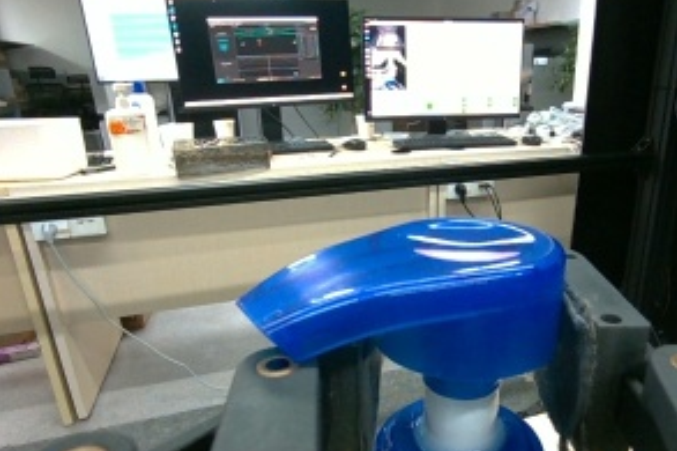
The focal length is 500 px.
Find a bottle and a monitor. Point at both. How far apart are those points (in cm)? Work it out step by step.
Bottle: pixel (125, 123), depth ~ 132.5 cm
Monitor: pixel (262, 47), depth ~ 172.5 cm
Difference in the image plane ~ 43.4 cm
Depth difference = 172.5 - 132.5 = 40.0 cm
Straight-line distance = sqrt(difference in the image plane**2 + depth difference**2) = sqrt(43.4**2 + 40.0**2) = 59.0 cm
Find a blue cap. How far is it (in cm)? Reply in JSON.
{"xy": [442, 285], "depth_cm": 7.4}
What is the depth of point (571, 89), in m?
4.971
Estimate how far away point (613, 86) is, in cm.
129.0
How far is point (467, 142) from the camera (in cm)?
178.1
